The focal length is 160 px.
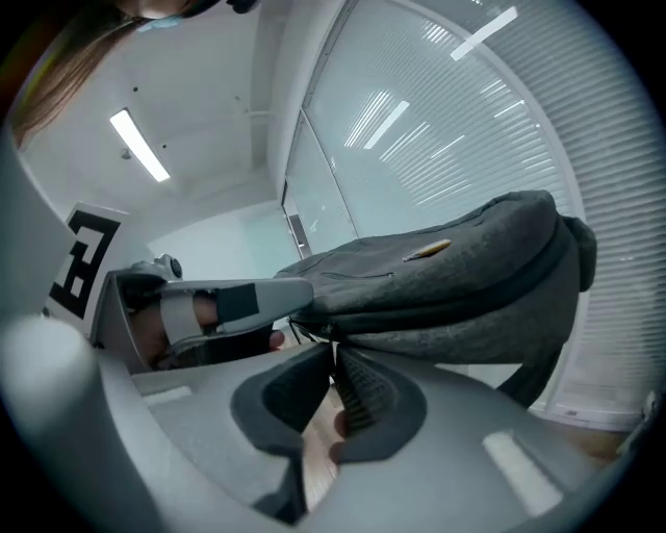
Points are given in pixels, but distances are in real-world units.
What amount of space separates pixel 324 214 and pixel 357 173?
0.650m

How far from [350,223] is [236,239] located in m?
2.528

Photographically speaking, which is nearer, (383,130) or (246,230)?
(383,130)

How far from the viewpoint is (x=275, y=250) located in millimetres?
2968

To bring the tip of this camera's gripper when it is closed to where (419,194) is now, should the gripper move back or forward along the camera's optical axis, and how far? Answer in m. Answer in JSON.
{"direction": "forward", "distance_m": 0.521}

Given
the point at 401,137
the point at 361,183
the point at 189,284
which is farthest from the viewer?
the point at 361,183

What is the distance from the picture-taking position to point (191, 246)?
2.378 metres

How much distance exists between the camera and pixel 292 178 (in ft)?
6.530

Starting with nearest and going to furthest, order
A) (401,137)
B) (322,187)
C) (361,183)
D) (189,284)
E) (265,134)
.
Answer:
(189,284)
(401,137)
(361,183)
(322,187)
(265,134)

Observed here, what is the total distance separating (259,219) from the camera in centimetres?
291.3

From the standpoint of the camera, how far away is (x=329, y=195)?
1299 mm

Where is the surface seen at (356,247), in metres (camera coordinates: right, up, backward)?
(0.059, 0.050, -0.418)

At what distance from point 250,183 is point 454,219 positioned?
3625mm

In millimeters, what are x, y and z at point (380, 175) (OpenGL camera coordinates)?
(251, 497, -777)

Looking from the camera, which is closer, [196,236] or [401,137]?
[401,137]

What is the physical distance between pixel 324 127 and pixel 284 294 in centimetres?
143.7

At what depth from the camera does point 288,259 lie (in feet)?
10.017

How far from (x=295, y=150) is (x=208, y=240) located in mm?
2306

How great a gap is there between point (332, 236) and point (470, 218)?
1.338 metres

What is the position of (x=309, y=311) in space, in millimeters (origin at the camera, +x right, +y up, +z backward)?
(-20, -37, -123)

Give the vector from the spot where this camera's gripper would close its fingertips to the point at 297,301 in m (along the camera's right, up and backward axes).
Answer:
(-0.019, 0.028, 0.000)

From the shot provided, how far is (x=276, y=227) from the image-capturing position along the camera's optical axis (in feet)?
9.894

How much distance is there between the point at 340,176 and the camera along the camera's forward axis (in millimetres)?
1070

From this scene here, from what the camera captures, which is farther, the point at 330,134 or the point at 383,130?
the point at 330,134

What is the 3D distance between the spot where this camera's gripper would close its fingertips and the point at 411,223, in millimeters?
776

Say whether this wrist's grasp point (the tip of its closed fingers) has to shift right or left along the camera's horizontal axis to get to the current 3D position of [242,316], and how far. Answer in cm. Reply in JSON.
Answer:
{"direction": "left", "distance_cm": 4.5}

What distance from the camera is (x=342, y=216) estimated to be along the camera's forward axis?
4.016ft
